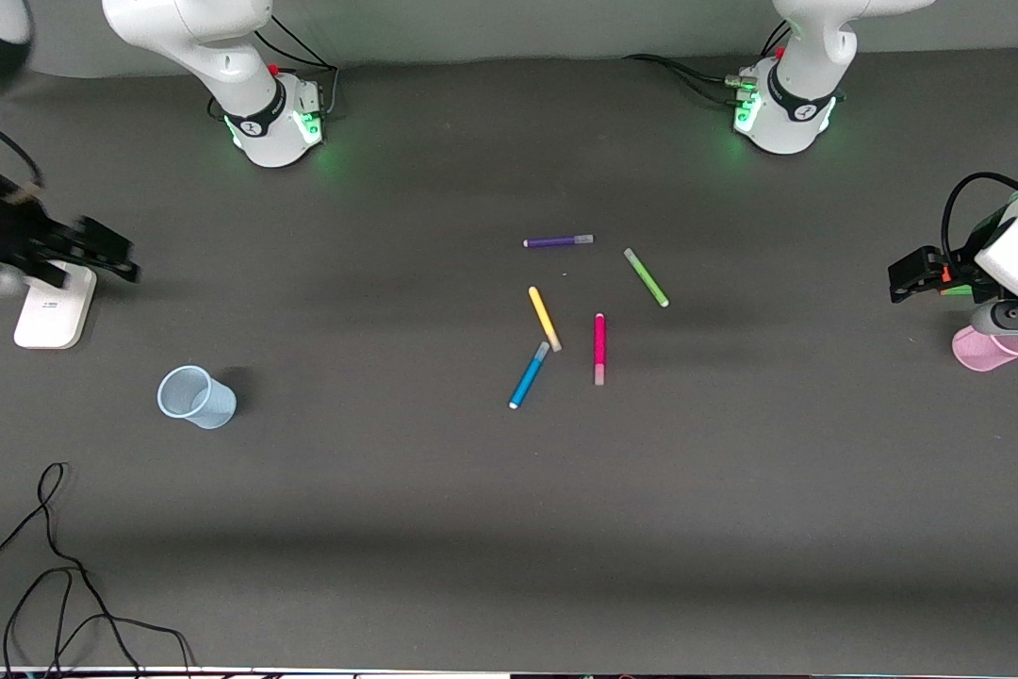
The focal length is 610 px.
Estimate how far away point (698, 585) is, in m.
0.961
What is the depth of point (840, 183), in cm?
119.6
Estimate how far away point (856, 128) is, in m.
1.241
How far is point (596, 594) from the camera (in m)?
0.962
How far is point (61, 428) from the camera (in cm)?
109.2
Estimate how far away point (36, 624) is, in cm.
97.9
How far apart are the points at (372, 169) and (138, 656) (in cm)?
94.1
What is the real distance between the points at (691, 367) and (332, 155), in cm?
83.4
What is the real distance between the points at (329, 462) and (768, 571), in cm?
73.6
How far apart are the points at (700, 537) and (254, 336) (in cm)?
85.8
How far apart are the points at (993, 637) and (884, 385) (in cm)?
39.8
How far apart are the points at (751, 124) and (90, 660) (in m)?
1.478
